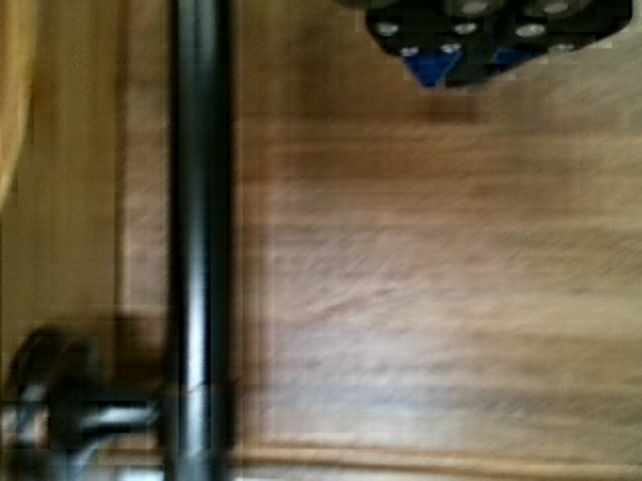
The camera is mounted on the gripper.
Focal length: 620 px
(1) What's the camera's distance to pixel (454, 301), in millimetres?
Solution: 254 mm
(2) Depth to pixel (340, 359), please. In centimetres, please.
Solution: 25.5 cm
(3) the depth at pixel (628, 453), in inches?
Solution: 9.7 in
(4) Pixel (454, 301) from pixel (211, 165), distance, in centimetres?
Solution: 11.9 cm
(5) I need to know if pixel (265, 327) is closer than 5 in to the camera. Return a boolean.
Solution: false
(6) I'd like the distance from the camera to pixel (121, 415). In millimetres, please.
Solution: 184 mm
